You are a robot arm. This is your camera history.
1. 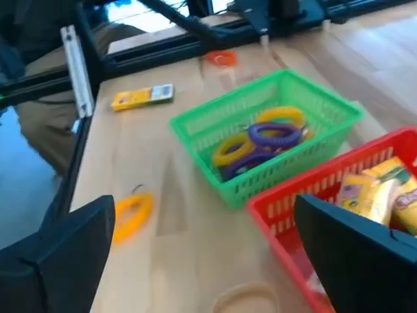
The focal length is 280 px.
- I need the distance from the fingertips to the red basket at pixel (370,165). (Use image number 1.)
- 7.3 inches
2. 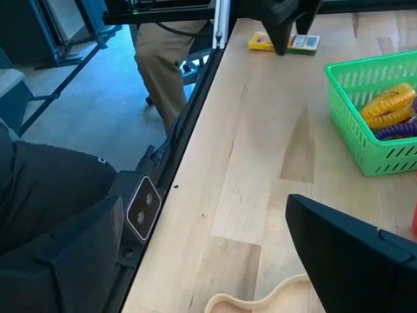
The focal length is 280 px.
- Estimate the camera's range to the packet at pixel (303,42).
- 15.7 inches
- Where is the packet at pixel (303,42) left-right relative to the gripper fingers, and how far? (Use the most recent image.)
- 6.3 inches to the right
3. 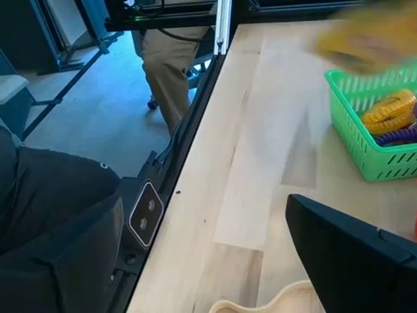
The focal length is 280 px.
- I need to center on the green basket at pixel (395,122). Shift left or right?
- Right
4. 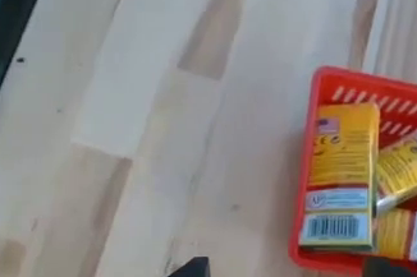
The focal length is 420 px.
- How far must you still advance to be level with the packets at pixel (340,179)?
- 4.6 inches
